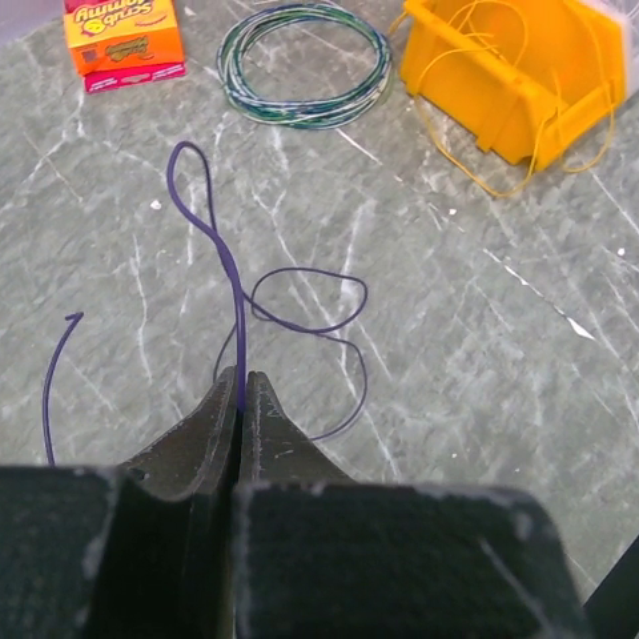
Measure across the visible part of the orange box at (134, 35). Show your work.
Actual size: about 10.5 cm
Edge pixels: (69, 49), (178, 27)
Size in pixels = sqrt((178 - 69)^2 + (49 - 27)^2) = 111 px
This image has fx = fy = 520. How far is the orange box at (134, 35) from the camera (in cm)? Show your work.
Depth = focal length * actual size / size in pixels = 520 * 10.5 / 111 = 49.2 cm
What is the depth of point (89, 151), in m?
0.481
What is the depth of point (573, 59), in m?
0.467
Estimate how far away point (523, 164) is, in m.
0.471
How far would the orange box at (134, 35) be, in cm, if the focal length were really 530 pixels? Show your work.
Depth = focal length * actual size / size in pixels = 530 * 10.5 / 111 = 50.1 cm
